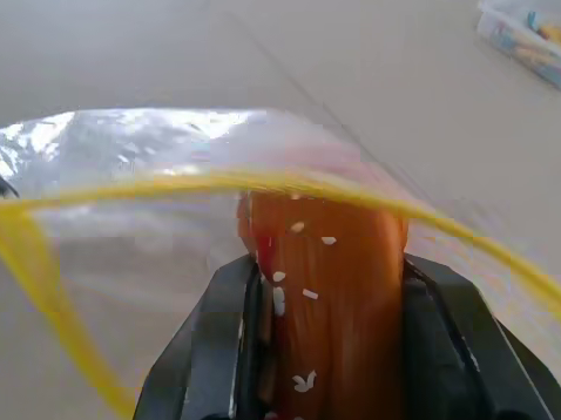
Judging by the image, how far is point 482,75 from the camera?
0.366 m

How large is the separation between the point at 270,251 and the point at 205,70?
0.266 m

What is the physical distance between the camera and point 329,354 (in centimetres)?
7.2

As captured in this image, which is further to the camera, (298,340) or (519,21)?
(519,21)

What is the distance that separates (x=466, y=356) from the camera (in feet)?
0.202

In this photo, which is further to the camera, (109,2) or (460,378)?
(109,2)

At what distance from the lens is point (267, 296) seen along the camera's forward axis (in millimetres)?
77

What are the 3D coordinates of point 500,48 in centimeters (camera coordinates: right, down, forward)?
(18.7, -13.7, 39.3)

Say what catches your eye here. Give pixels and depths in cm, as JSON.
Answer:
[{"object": "speckled orange snack", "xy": [323, 337], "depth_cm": 7.2}]

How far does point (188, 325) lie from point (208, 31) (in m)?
0.322

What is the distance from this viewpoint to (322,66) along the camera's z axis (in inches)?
13.43

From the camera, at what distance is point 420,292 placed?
0.247 ft

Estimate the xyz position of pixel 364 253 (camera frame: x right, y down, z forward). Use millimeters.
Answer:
(13, 7, 75)

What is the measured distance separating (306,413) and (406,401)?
0.015 meters

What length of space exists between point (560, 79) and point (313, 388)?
1.280 ft

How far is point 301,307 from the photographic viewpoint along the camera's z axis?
7.4 cm

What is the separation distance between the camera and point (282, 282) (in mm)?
76
